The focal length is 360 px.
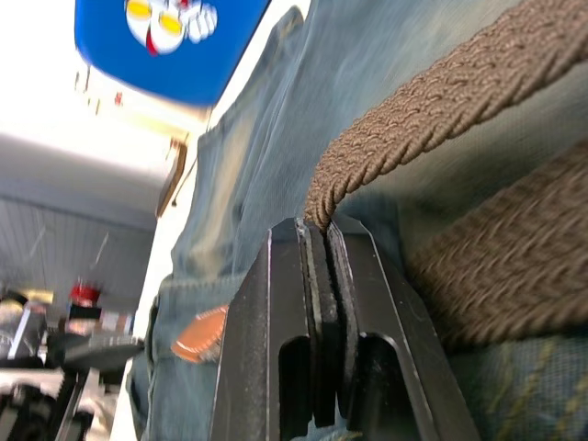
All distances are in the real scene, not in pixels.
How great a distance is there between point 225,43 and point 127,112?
0.318m

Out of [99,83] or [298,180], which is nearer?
[298,180]

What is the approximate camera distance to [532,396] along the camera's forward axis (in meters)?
0.061

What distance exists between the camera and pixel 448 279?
74 mm

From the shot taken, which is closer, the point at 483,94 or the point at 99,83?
the point at 483,94

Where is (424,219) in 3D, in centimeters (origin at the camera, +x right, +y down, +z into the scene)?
(3.4, 0.1, 9.1)

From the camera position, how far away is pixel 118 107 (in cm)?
69.4

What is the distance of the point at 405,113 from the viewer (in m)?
0.072

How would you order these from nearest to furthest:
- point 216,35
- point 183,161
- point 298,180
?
point 298,180
point 216,35
point 183,161

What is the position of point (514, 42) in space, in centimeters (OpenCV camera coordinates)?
(3.9, -3.0, 6.1)

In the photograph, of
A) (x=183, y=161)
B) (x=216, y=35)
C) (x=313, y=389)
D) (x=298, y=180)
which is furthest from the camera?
(x=183, y=161)

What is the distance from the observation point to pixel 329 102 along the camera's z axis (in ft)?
0.620

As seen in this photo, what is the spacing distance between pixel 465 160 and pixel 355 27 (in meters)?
0.154

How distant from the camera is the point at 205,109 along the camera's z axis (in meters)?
0.656

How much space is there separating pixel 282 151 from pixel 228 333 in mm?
150

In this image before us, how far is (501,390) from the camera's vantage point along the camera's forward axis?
0.063m

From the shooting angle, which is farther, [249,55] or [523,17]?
[249,55]

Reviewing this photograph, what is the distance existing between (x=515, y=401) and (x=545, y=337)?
0.041 ft

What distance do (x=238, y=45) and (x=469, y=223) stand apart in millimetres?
499

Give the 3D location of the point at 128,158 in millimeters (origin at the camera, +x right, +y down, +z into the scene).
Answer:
(-457, -162, 989)

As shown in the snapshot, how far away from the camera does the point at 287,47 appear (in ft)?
0.963

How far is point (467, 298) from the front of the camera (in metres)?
0.069

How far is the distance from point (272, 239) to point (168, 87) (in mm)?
553
